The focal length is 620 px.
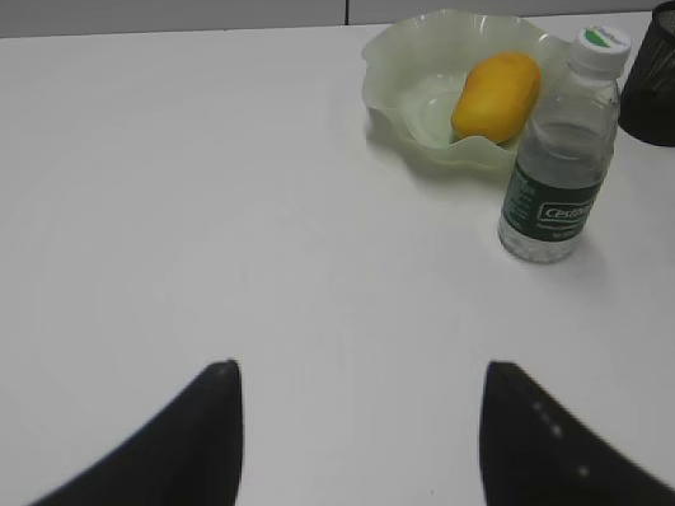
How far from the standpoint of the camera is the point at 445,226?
492mm

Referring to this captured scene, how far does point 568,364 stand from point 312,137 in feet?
0.955

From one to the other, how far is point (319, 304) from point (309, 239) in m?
0.062

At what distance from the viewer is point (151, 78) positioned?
620 mm

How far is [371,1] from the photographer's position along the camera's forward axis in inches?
27.09

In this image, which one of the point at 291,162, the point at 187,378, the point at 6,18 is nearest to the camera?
the point at 187,378

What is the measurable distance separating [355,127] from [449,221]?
14.0 cm

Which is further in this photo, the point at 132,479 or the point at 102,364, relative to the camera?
the point at 102,364

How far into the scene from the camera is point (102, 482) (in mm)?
79

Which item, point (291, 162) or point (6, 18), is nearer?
point (291, 162)

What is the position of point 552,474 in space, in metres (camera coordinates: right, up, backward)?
(0.028, -0.029, -0.083)

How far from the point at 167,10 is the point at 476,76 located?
1.106 ft

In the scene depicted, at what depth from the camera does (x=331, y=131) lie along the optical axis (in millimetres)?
571

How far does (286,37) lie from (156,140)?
21.1 centimetres

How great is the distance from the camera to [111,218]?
1.608 feet

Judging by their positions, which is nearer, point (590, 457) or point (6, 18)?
point (590, 457)

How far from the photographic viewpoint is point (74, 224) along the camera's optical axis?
1.592 feet

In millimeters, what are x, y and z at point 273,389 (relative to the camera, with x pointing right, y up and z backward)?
(-40, -85, -394)

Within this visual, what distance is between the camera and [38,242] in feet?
1.548

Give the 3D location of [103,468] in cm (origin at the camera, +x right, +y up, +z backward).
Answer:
(-3.0, -2.8, -8.2)

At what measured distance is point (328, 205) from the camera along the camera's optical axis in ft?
1.657

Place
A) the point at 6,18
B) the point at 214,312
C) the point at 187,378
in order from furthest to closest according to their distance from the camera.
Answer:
1. the point at 6,18
2. the point at 214,312
3. the point at 187,378

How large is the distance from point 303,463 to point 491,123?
318mm
